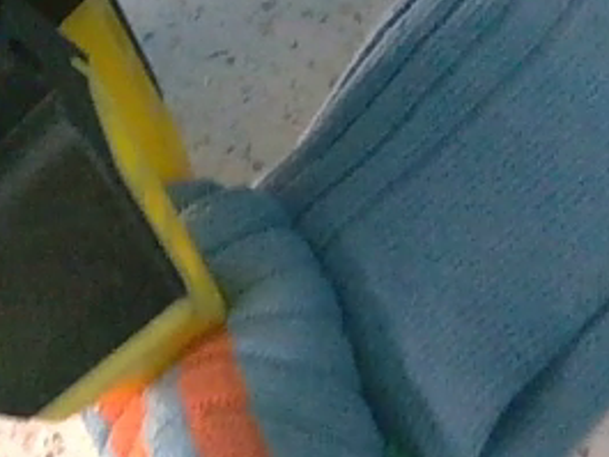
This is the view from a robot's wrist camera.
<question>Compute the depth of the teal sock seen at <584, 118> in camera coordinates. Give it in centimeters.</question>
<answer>17.8 cm</answer>
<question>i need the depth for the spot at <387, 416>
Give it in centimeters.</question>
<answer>17.1 cm</answer>
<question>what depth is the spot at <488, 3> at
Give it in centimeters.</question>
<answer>18.8 cm</answer>
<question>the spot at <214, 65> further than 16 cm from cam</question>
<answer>yes</answer>
